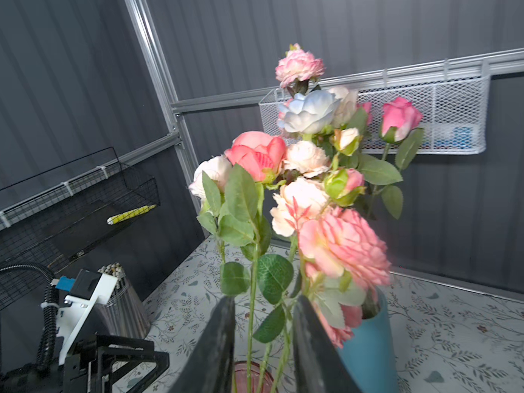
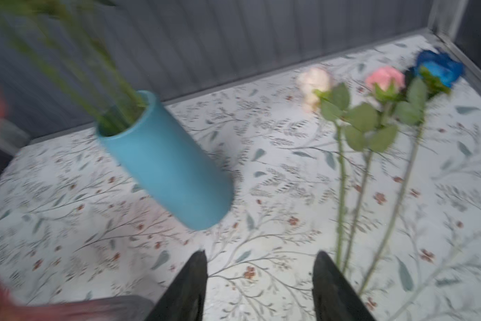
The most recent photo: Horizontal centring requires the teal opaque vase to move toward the right.
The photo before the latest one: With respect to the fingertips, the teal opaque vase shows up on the right side of the frame.
